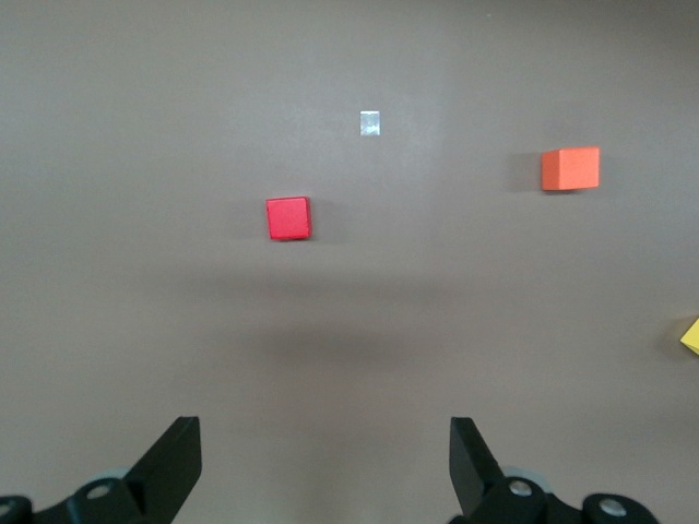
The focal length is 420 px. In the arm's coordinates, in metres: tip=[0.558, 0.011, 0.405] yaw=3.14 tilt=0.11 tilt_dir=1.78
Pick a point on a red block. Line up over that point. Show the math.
Red block: pixel (287, 213)
Spot straight below the gripper: (337, 254)
Gap right in the picture ≈ -0.058 m
Gap up in the picture ≈ 0.059 m
Picture right, in the arm's axes = (cos(yaw), sin(yaw)) = (cos(3.14), sin(3.14)) = (-1.000, 0.002)
Picture up, in the arm's axes = (-sin(yaw), cos(yaw)) = (-0.002, -1.000)
Move = gap right × picture right + gap up × picture up = -0.058 × (-1.000, 0.002) + 0.059 × (-0.002, -1.000) = (0.058, -0.059) m
New position = tip + move = (0.558, 0.011) + (0.058, -0.059) = (0.616, -0.048) m
Distance to move = √(0.058² + (-0.059)²) = 0.083 m
Lined up to begin with (within 0.02 m)? 0.083 ≥ 0.02, so no
